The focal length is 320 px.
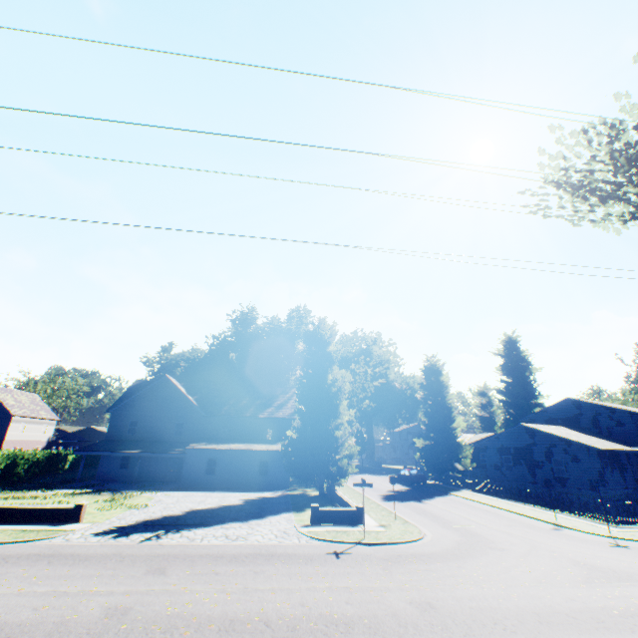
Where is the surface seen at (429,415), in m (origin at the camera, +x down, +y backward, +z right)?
(12.09, -40.09, 13.84)

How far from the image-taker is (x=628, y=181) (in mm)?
8047

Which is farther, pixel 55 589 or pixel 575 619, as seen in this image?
pixel 55 589

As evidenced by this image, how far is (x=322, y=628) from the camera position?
7.58m

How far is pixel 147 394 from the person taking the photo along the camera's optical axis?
37156 mm

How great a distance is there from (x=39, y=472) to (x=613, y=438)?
6271 centimetres

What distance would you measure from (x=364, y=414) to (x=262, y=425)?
147 feet

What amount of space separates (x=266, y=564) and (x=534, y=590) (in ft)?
28.6

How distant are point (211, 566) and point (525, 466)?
1297 inches

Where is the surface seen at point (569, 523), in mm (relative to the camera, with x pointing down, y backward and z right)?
(12101, -18844, 14810)

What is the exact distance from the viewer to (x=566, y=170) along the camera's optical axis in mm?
9125

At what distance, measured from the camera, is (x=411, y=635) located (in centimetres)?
741

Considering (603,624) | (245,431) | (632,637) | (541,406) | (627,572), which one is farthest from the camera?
(541,406)

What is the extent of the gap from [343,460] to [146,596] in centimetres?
1878

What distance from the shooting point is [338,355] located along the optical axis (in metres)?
31.1

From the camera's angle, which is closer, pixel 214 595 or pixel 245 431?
pixel 214 595

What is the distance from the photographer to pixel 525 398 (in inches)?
2253

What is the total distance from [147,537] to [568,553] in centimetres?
1818

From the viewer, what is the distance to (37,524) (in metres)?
15.4

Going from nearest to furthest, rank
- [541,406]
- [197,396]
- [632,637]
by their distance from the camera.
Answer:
[632,637], [197,396], [541,406]

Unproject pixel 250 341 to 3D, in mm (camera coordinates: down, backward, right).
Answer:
(3808, -54156, -11593)

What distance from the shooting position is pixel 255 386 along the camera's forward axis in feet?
144
